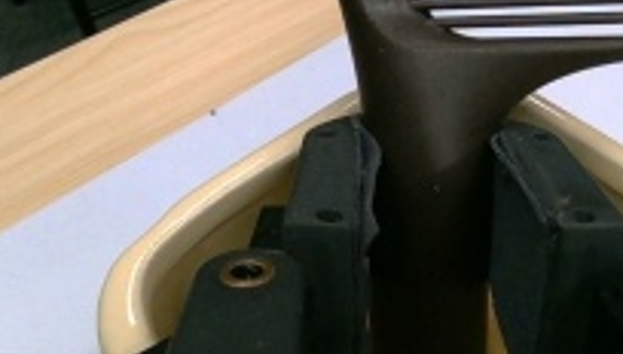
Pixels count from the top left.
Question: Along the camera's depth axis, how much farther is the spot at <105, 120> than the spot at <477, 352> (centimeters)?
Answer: 19.0

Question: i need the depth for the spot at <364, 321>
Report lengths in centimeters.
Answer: 8.3

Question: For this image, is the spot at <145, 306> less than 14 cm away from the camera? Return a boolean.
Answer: True

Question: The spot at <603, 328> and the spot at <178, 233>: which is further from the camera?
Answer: spot at <178, 233>

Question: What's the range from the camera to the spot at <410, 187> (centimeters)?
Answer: 10.0

